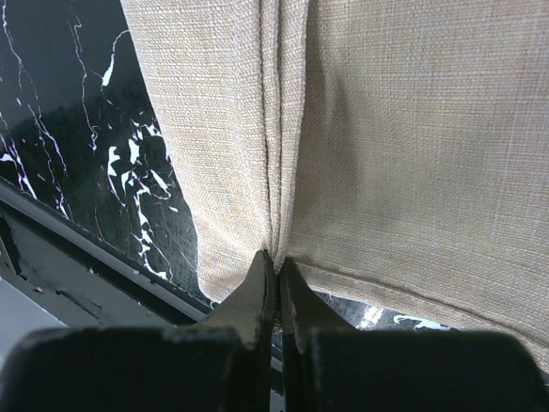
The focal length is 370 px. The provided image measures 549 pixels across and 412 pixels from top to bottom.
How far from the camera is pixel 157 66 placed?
0.135 meters

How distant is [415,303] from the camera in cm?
13.9

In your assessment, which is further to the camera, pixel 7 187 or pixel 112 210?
pixel 7 187

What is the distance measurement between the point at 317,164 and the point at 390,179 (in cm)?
2.5

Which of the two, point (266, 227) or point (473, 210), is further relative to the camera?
point (266, 227)

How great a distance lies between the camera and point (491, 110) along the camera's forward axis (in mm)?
97

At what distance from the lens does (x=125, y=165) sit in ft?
0.658

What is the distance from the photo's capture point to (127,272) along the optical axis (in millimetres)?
266

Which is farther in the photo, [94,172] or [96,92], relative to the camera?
[94,172]

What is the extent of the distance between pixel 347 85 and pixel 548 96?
52 millimetres

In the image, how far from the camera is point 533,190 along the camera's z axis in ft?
0.334

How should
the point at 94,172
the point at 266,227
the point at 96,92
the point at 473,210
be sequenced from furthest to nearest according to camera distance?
the point at 94,172 > the point at 96,92 > the point at 266,227 > the point at 473,210

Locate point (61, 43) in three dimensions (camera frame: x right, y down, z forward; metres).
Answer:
(-0.102, -0.078, 0.179)

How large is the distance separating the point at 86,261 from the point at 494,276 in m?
0.278

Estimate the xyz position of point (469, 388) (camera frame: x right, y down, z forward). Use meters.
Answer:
(0.017, 0.015, 0.030)

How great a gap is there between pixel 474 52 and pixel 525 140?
2.8cm

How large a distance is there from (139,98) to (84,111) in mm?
46

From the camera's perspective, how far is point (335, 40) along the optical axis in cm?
10.6

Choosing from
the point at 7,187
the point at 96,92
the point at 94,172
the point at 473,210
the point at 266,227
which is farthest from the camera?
the point at 7,187

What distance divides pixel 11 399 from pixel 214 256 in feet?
0.451

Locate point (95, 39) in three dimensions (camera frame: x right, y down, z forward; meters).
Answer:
(-0.080, -0.075, 0.167)

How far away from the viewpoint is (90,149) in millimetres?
210

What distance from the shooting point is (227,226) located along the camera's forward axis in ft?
0.508
